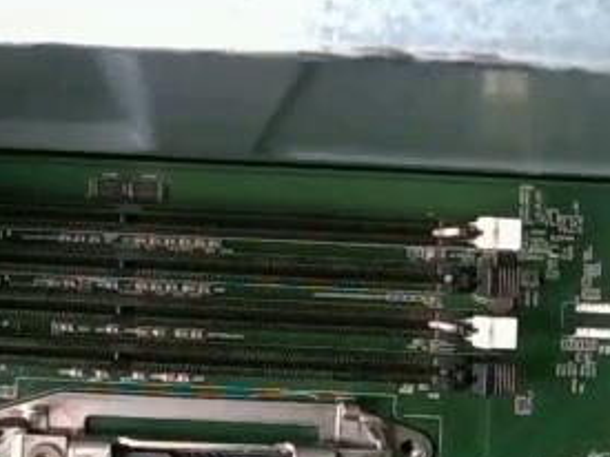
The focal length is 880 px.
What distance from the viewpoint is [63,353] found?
192 mm

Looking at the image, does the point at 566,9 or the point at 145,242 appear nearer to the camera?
the point at 566,9

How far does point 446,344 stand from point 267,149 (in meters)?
0.060

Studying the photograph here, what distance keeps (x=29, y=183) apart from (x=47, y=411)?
0.052 meters

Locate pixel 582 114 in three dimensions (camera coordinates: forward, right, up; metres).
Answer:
(0.133, 0.040, 0.016)

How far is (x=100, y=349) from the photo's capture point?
0.633 ft

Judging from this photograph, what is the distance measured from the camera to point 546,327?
20.7 cm

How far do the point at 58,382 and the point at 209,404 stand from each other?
0.034 metres

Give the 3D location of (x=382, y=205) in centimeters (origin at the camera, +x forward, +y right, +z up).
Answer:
(20.2, 1.7, 0.5)

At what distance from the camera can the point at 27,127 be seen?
0.603ft

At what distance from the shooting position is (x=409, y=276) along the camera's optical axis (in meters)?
0.201

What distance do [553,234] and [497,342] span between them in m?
0.035

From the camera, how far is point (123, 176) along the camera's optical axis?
0.640ft

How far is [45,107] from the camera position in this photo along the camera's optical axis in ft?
0.534

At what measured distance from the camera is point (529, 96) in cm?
12.1

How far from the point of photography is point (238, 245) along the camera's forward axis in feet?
0.646

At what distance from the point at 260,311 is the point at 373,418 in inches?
1.35

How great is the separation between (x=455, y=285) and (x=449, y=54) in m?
0.144

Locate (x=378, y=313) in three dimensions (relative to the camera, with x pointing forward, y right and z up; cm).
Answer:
(20.0, 1.6, -1.9)

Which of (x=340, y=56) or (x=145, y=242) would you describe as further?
(x=145, y=242)
